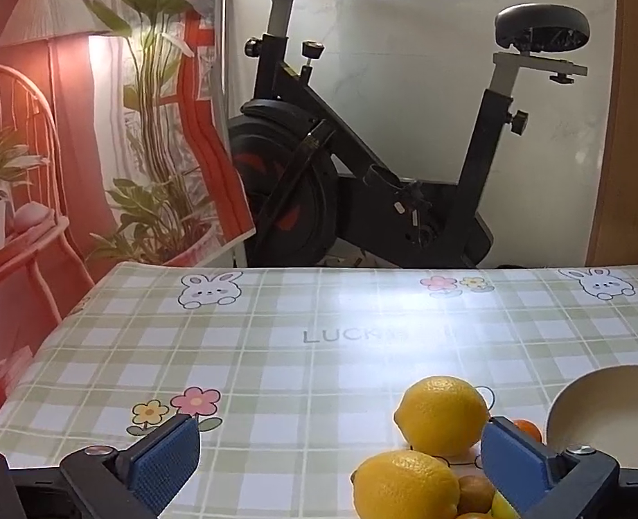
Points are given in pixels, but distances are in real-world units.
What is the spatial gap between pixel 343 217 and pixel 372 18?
588 mm

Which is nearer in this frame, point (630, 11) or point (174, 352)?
point (174, 352)

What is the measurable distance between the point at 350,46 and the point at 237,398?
1.278m

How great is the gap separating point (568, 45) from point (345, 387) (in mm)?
882

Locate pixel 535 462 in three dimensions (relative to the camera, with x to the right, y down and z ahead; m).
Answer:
(0.049, 0.045, 0.103)

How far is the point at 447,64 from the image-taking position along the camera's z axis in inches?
52.66

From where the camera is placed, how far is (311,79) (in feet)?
5.009

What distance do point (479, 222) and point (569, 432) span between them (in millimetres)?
916

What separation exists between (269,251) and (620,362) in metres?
1.119

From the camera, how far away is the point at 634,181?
0.674 meters

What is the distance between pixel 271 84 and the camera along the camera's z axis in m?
1.294

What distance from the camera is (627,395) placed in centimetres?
36.3

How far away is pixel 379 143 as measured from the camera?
60.41 inches

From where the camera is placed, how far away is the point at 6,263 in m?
0.812

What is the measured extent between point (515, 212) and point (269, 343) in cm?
116.0

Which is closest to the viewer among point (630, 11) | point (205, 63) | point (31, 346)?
point (630, 11)

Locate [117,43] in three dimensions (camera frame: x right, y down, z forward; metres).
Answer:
(-0.416, -0.452, 0.951)

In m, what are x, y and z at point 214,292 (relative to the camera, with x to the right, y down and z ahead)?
(-0.118, 0.036, 0.576)

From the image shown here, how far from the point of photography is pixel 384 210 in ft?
4.209

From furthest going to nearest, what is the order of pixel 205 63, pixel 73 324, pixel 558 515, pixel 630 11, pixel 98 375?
pixel 205 63, pixel 630 11, pixel 73 324, pixel 98 375, pixel 558 515

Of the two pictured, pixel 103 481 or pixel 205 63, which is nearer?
pixel 103 481

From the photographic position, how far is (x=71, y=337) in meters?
0.501

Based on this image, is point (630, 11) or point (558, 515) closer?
point (558, 515)
